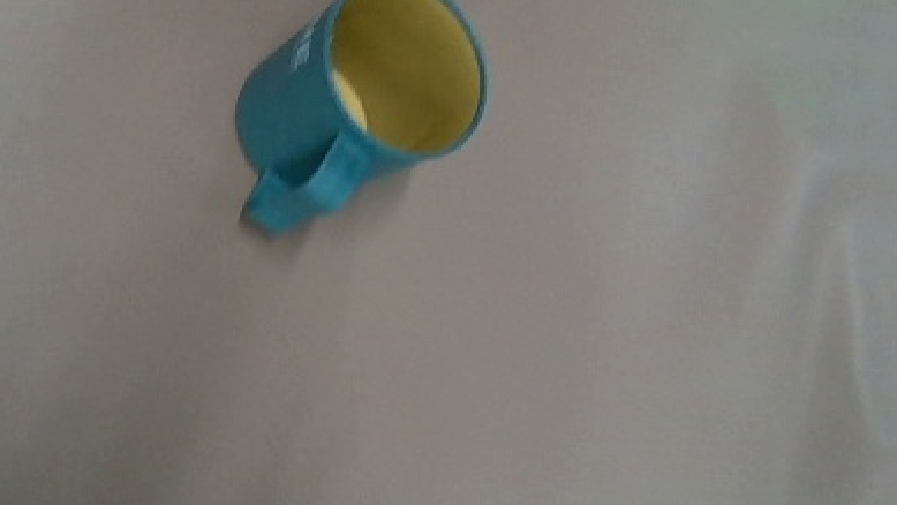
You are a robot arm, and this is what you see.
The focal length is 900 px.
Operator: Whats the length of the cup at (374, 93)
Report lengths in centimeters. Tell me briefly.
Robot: About 11.9 centimeters, I think.
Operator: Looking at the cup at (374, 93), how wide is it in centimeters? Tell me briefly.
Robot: 6.7 centimeters
